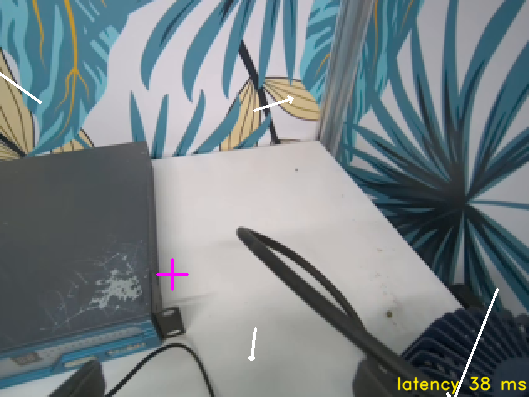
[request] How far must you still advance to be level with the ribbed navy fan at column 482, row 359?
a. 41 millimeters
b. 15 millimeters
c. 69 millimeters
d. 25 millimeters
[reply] a. 41 millimeters
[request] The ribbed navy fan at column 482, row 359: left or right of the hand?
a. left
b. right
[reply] b. right
